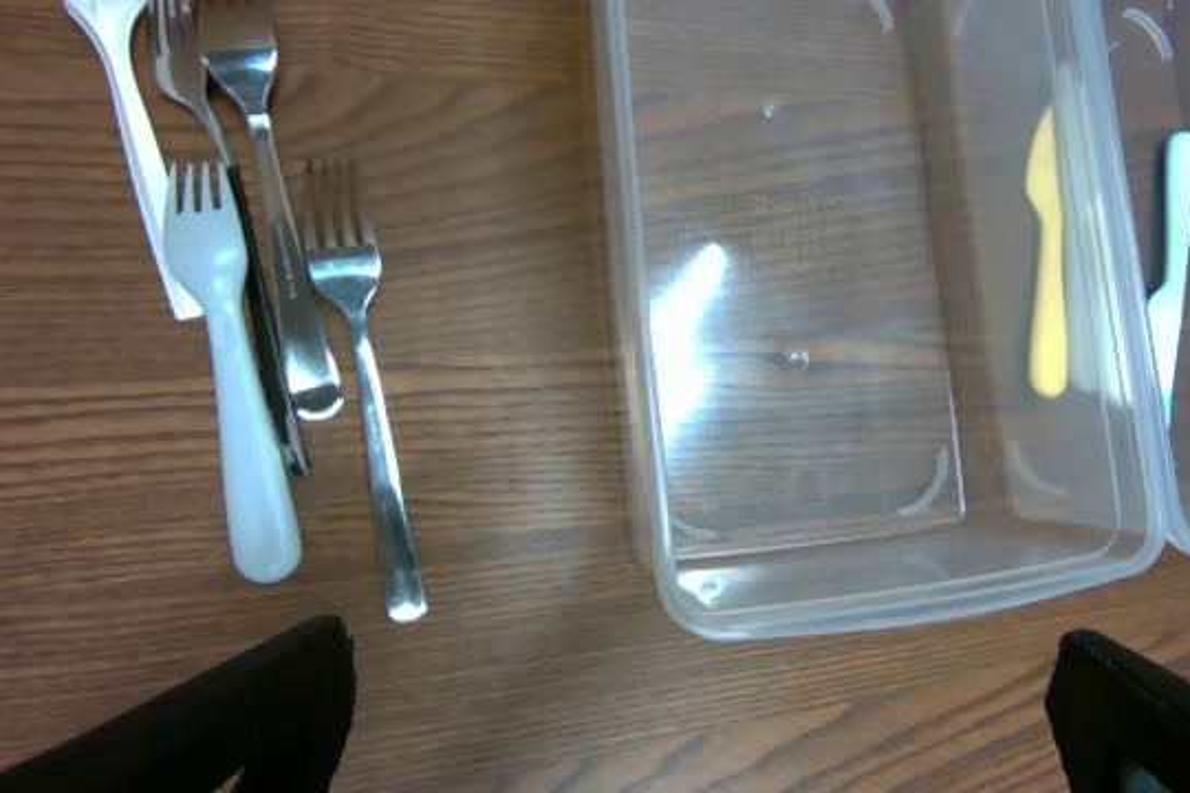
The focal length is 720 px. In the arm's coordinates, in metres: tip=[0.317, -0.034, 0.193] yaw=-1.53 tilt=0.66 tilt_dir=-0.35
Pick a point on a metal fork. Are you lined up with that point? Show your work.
Metal fork: at (177, 58)
Spot straight below the gripper: (561, 551)
Gap right in the image ~ -0.151 m
Gap up in the image ~ 0.185 m
Image right, in the arm's axes = (cos(yaw), sin(yaw)) = (cos(-1.53), sin(-1.53)) = (0.041, -0.999)
Image up, in the arm's axes = (-sin(yaw), cos(yaw)) = (0.999, 0.041)
Move = gap right * image right + gap up * image up = -0.151 * (0.041, -0.999) + 0.185 * (0.999, 0.041) = (0.179, 0.158) m
Goal = tip + move = (0.317, -0.034) + (0.179, 0.158) = (0.496, 0.124) m
Length of the move = sqrt(0.179**2 + 0.158**2) = 0.239 m
Lined up (within 0.02 m)? 0.239 >= 0.02, so no
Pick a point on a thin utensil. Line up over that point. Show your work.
Thin utensil: at (206, 250)
Spot straight below the gripper: (561, 551)
Gap right in the image ~ -0.133 m
Gap up in the image ~ 0.110 m
Image right, in the arm's axes = (cos(yaw), sin(yaw)) = (cos(-1.53), sin(-1.53)) = (0.041, -0.999)
Image up, in the arm's axes = (-sin(yaw), cos(yaw)) = (0.999, 0.041)
Move = gap right * image right + gap up * image up = -0.133 * (0.041, -0.999) + 0.110 * (0.999, 0.041) = (0.104, 0.137) m
Goal = tip + move = (0.317, -0.034) + (0.104, 0.137) = (0.421, 0.103) m
Length of the move = sqrt(0.104**2 + 0.137**2) = 0.172 m
Lined up already (within 0.02 m)? 0.172 >= 0.02, so no
